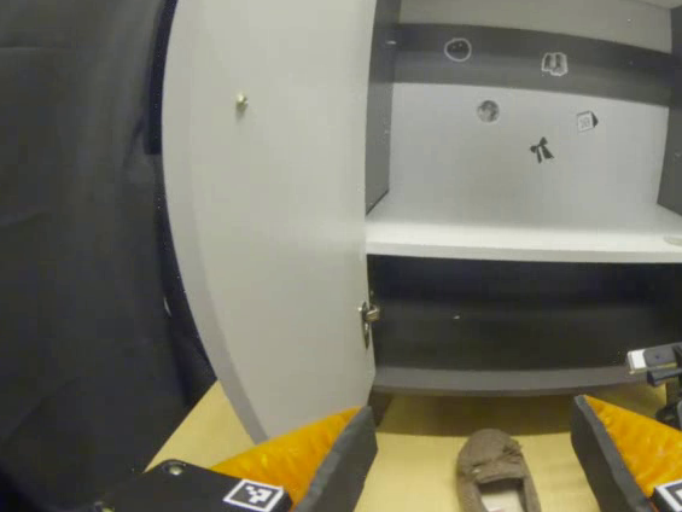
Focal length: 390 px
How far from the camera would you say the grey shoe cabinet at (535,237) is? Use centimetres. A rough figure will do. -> Looks like 38 centimetres.
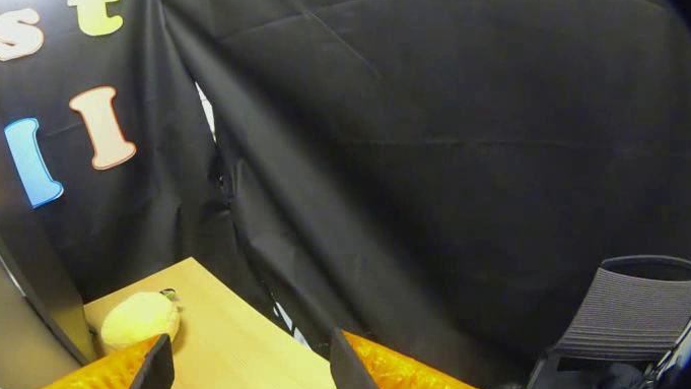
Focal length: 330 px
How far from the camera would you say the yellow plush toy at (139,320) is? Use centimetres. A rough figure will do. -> Looks like 47 centimetres.
